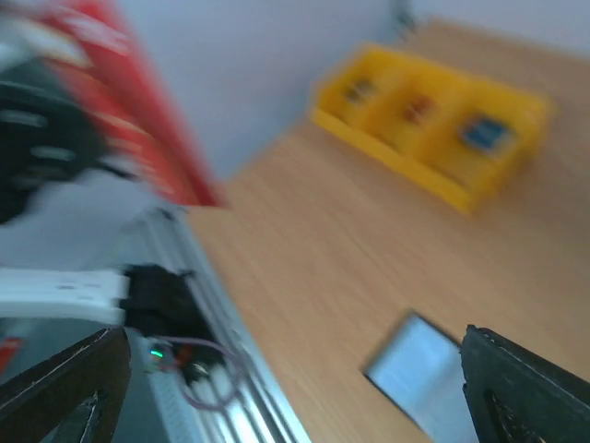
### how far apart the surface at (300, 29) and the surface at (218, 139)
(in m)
0.288

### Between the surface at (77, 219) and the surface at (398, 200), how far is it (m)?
0.627

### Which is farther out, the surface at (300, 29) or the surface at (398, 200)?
surface at (300, 29)

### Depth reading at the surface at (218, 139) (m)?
0.789

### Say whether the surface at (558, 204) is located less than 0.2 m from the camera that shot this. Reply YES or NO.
NO

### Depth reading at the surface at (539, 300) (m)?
0.425

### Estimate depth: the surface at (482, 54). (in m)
0.668

